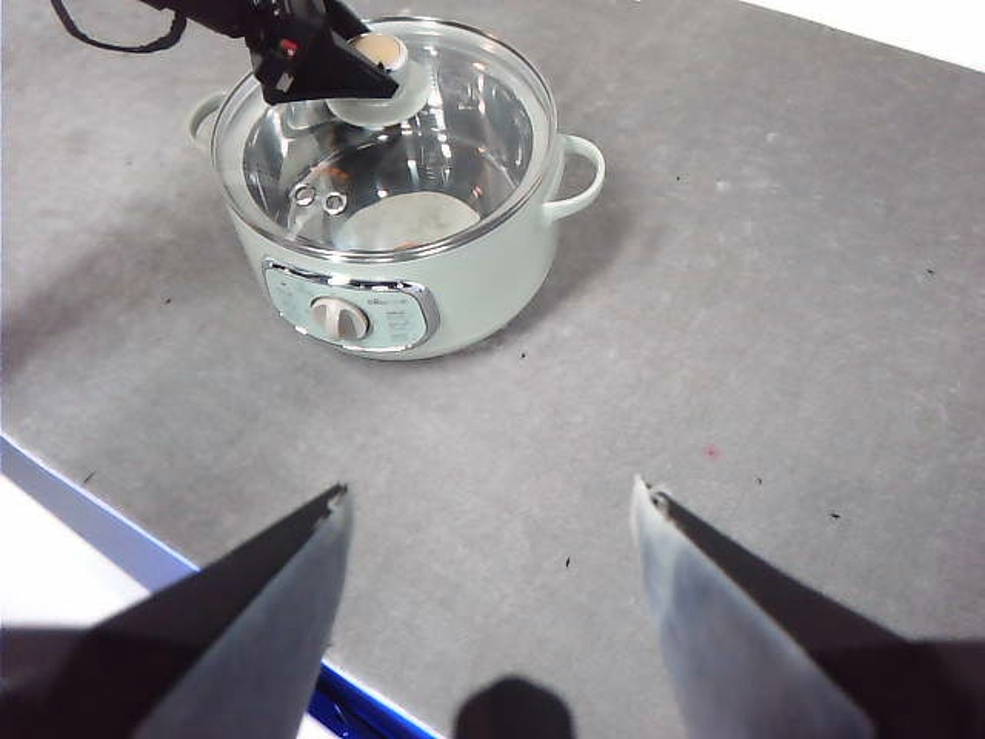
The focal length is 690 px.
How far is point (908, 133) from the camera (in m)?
0.655
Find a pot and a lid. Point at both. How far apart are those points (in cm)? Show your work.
Pot: pixel (391, 280), depth ≈ 43.8 cm
Lid: pixel (340, 191), depth ≈ 56.9 cm
Offset across the image ≈ 10.9 cm
Depth offset = 56.9 - 43.8 = 13.1 cm
Total distance = √(offset across the image² + depth offset²) = √(10.9² + 13.1²) = 17.0 cm
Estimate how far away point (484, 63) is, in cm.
51.1
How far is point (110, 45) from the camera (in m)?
0.744
